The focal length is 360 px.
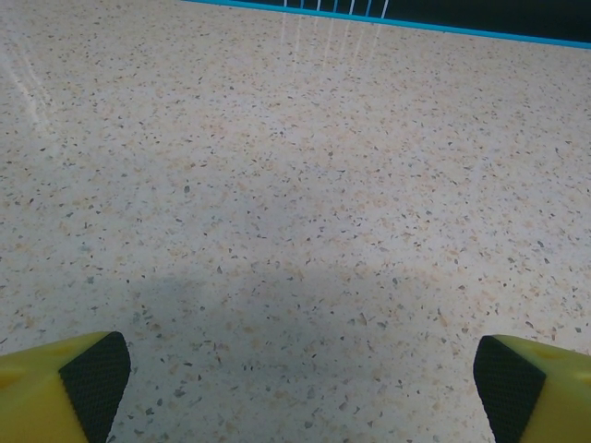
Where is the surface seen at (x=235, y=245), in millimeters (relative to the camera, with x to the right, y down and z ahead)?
(-32, 13, 190)

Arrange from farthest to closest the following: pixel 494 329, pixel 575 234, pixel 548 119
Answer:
pixel 548 119
pixel 575 234
pixel 494 329

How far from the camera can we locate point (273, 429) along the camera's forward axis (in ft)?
0.46

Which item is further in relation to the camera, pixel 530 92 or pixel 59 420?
pixel 530 92

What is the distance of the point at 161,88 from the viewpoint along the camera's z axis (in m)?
0.26

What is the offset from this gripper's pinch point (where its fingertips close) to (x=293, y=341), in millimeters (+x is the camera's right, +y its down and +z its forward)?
(-2, 20, 69)

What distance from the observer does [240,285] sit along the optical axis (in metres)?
0.18

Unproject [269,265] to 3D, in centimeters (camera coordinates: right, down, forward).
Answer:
(-1.3, 2.3, 18.5)

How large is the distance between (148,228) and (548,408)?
179 mm

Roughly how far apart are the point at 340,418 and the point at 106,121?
22.4cm

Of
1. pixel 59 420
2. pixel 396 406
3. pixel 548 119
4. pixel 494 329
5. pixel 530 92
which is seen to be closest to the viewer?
pixel 59 420

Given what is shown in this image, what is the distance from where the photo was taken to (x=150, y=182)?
20.9cm

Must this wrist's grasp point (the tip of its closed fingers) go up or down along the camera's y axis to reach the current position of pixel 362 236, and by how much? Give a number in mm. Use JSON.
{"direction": "up", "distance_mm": 25}

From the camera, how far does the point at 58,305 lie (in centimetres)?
16.0

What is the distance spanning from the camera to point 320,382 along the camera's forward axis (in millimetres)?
153

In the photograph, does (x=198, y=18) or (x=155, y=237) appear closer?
(x=155, y=237)

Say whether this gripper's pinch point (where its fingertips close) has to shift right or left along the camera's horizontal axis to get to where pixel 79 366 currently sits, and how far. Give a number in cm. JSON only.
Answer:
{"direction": "left", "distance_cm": 4.7}

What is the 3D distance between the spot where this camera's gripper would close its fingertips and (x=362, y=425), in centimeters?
7.5

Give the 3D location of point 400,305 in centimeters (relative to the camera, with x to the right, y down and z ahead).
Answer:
(5.2, 4.2, 17.9)

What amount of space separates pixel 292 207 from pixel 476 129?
167 millimetres

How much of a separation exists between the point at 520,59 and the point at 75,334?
0.43m

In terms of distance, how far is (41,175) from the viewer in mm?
202

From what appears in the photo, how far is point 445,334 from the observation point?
172 mm

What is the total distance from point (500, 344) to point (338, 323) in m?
0.09

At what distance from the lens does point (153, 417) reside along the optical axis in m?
0.14

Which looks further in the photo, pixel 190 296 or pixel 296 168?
pixel 296 168
